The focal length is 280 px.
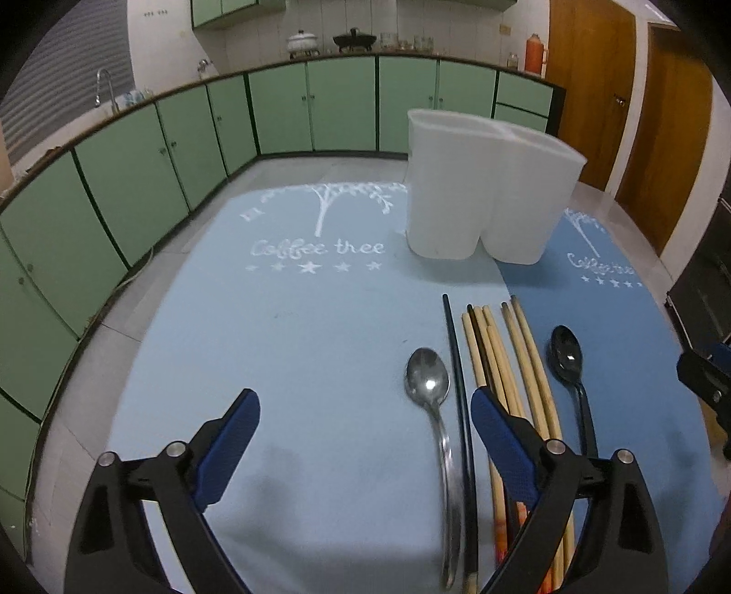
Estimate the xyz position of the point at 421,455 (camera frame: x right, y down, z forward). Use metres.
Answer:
(0.031, 0.082, 0.141)

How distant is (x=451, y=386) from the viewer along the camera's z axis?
0.552 feet

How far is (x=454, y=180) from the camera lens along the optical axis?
18.2 cm

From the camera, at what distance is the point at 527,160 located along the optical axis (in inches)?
6.30

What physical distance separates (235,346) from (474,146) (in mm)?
222

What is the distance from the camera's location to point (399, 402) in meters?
0.162

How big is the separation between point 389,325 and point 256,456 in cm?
12.6

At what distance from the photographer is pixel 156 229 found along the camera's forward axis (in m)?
1.079

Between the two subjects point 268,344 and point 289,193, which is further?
point 289,193

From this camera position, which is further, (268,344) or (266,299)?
(266,299)

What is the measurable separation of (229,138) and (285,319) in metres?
1.885

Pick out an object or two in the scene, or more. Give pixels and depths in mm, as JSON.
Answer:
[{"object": "black spoon", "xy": [571, 370], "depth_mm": 157}, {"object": "steel spoon", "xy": [432, 402], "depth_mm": 158}, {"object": "white two-compartment utensil holder", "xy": [489, 201], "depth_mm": 200}, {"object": "black chopstick", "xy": [459, 393], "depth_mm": 162}, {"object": "light blue mat", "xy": [297, 320], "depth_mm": 204}]

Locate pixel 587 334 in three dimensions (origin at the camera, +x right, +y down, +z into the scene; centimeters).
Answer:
(19.4, 2.0, 18.7)

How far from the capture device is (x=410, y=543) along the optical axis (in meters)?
0.108

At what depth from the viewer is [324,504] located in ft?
0.406

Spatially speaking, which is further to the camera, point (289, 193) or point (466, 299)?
point (289, 193)

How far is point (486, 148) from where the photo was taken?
15.7cm

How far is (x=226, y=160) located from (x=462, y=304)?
189.6 cm
